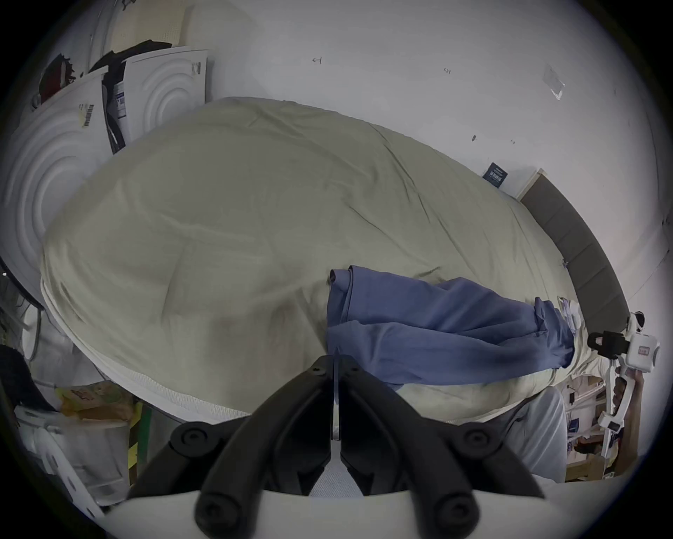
[INFO] pixel x=349, y=317 depth estimate (centimeters): 18.7
[INFO] farther of pixel x=450, y=116 and pixel x=280, y=218: pixel x=450, y=116
[INFO] pixel x=297, y=234 depth estimate (centimeters): 25.4
[INFO] pixel x=453, y=266 camera range (centimeters): 30.9
